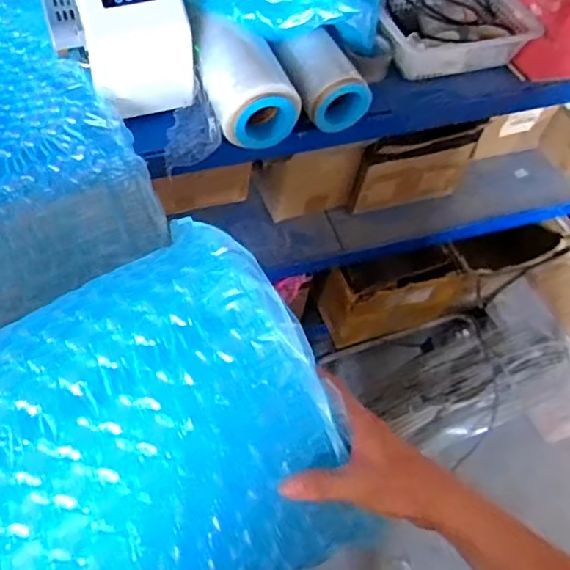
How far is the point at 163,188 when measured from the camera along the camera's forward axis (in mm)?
1237

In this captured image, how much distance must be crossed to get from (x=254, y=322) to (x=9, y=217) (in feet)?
1.574

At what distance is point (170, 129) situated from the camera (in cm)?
85.8

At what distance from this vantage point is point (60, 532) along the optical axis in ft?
1.460

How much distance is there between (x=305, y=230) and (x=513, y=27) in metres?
0.588

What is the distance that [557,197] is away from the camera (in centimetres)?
155.2

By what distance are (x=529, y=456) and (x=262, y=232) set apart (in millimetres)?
1036

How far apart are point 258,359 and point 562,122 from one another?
1.269 m

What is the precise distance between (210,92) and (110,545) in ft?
2.083

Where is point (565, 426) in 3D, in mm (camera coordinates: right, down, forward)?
(687, 337, 1583)

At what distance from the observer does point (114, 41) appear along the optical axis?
77.1 cm

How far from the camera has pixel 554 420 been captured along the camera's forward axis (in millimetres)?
1584

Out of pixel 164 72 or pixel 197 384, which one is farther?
pixel 164 72

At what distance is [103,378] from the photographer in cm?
49.1

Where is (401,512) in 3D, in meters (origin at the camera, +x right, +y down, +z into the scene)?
(0.090, 0.179, 0.505)

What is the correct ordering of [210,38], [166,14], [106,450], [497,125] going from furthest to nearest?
[497,125] > [210,38] > [166,14] > [106,450]

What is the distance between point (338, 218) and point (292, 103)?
56.4 cm

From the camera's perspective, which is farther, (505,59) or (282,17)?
(505,59)

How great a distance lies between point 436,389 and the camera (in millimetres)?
1407

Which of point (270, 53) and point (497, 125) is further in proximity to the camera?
point (497, 125)

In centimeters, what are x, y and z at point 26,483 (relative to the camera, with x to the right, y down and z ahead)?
(-20.3, 15.0, 44.6)

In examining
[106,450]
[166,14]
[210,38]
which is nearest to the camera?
[106,450]

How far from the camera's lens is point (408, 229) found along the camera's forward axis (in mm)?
1432
